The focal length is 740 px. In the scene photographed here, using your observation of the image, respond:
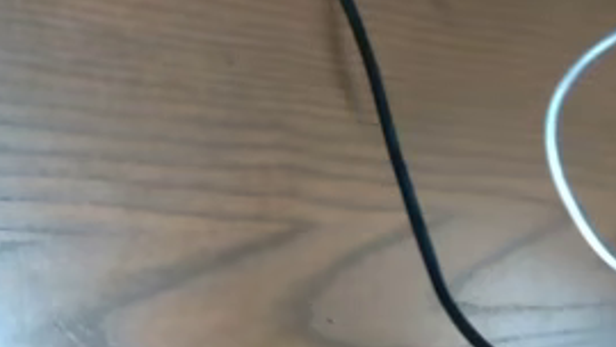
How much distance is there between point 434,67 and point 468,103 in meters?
0.031

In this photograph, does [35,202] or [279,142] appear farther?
[279,142]

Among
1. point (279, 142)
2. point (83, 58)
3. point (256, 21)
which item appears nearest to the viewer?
point (83, 58)

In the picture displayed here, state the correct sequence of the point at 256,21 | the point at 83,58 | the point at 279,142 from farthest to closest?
the point at 279,142
the point at 256,21
the point at 83,58

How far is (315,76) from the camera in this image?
0.291 meters

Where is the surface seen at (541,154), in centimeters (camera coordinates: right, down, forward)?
(12.3, -1.0, 39.1)

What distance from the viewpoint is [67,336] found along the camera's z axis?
265 mm

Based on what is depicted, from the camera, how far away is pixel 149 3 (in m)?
0.244

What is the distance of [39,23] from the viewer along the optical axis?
22.6cm

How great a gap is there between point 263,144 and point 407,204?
89 millimetres

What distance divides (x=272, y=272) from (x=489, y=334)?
16.7 centimetres

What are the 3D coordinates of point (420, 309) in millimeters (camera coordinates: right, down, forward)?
(57, 69, 375)

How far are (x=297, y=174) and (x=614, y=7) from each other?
0.203 metres

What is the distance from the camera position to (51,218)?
0.247 meters

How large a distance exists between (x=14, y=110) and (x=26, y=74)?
1.2 centimetres

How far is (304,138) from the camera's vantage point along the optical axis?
29.8 centimetres

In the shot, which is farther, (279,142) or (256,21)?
(279,142)

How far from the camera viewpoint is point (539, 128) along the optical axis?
0.383 m

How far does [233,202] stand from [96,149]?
0.198 feet

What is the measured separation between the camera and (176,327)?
0.291 metres

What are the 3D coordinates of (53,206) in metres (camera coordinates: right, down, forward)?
(-0.084, 0.011, 0.247)

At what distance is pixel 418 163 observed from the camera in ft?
1.113
